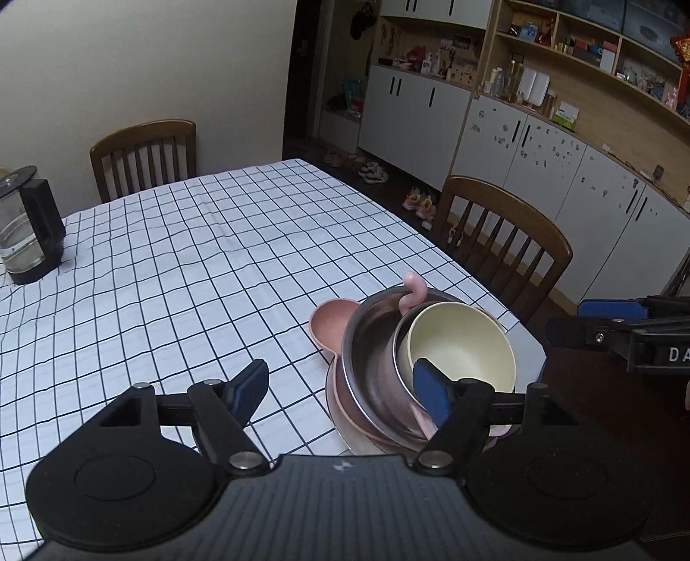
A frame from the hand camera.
**Question:** what is distance of the surface at <348, 154> to the camera
Use mm.
**Answer:** The distance between the lens and the surface at <348, 154> is 2855 millimeters.

**Question:** Looking at this photo, what's the depth of the surface at <145, 222>, in mm?
**Answer:** From the lens, the surface at <145, 222> is about 545 millimeters away.

**Question:** Is the camera closer to the surface at <221, 219> than to the surface at <271, 272>?
**Answer:** no

**Question:** From the camera, how far is the surface at <312, 277>, in mm?
**Answer:** From the lens, the surface at <312, 277> is about 495 millimeters away.

**Question:** Which is nearer to us in this shot, the surface at <351, 173> or the surface at <471, 405>?
**Answer:** Checking the surface at <351, 173> against the surface at <471, 405>, the one with less depth is the surface at <471, 405>.

**Question:** Checking: how far is the surface at <348, 154> from the surface at <221, 219>, in mm?
**Answer:** In the real scene, the surface at <348, 154> and the surface at <221, 219> are separated by 2554 millimeters, point to point.

**Question:** How much distance lies between the surface at <145, 222> and the surface at <351, 173>, point to point, in mm?
**Answer:** The real-world distance between the surface at <145, 222> and the surface at <351, 173> is approximately 2378 millimeters.

**Question:** How much is the distance from the surface at <271, 272> to the surface at <471, 405>, in mm?
**Answer:** The straight-line distance between the surface at <271, 272> and the surface at <471, 405> is 437 millimeters.

